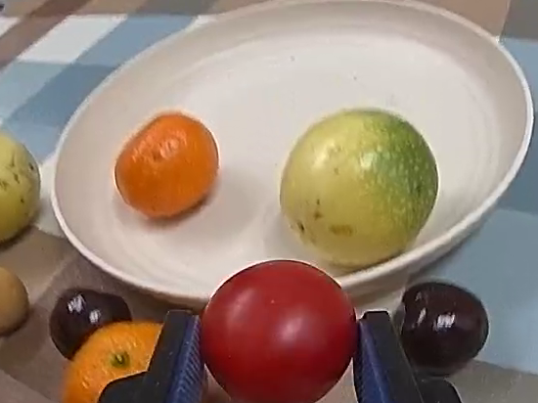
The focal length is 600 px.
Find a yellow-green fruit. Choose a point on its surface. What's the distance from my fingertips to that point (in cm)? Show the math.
Where the fingertips would meet: at (281, 351), depth: about 12.9 cm
Yellow-green fruit: at (358, 182), depth: about 17.2 cm
Ahead = object depth - fingertip depth = 17.2 - 12.9 = 4.3 cm
Right of the fingertips: about 2.2 cm
Down from the fingertips: about -3.8 cm
Straight-line distance = sqrt(ahead^2 + right^2 + down^2) = sqrt(4.3^2 + 2.2^2 + (-3.8)^2) = 6.1 cm
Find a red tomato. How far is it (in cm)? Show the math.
Position in the image: (277, 332)
Edges: (224, 389), (333, 279)
Span in pixels = sqrt((333 - 224)^2 + (389 - 279)^2) = 155 px
Real span: about 3.1 cm
Depth = focal length * real span / span in pixels = 600 * 3.1 / 155 = 12.0 cm
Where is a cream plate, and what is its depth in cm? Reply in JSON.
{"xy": [260, 71], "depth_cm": 31.0}
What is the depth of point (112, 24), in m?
0.42
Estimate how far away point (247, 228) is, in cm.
22.6
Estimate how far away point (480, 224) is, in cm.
20.9
